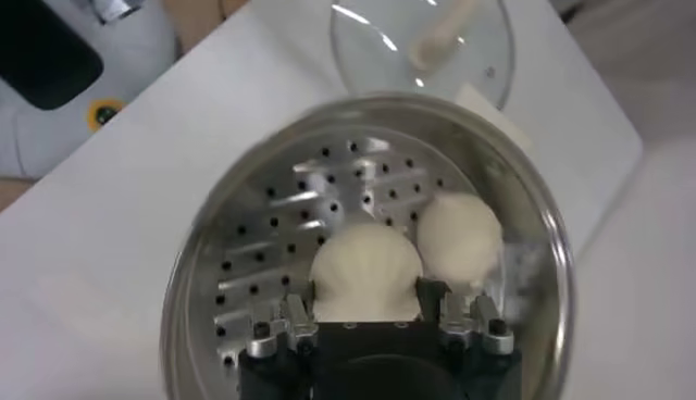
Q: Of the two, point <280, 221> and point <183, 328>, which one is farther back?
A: Comparing point <280, 221> with point <183, 328>, the object at greater depth is point <280, 221>.
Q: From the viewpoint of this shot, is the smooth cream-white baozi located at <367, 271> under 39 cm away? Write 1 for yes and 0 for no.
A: 1
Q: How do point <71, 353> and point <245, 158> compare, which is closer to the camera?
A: In the comparison between point <71, 353> and point <245, 158>, the closer to the camera is point <245, 158>.
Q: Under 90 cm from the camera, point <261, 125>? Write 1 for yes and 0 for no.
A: 1
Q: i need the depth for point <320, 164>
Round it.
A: Looking through the camera, point <320, 164> is about 29 cm away.
